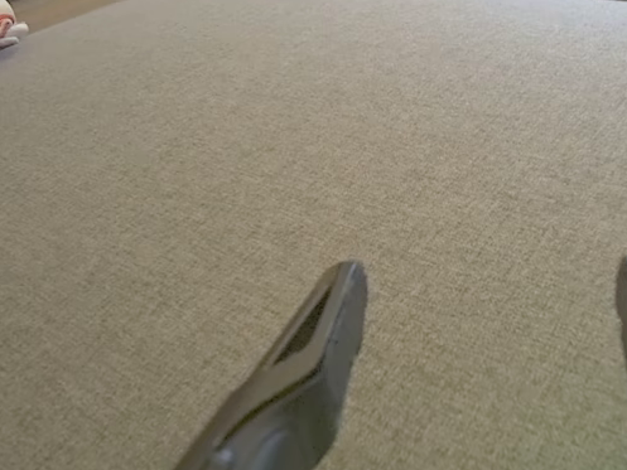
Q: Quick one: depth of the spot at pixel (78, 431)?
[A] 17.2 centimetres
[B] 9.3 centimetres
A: A
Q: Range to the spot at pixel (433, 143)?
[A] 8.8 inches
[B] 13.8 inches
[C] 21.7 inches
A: A
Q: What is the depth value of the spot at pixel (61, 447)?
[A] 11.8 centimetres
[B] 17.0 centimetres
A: B
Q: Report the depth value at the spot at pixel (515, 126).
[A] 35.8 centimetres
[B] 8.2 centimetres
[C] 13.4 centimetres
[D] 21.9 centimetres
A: D
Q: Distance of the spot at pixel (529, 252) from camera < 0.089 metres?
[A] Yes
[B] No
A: B
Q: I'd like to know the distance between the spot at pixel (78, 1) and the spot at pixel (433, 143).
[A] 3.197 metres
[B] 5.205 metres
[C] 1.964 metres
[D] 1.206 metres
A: C
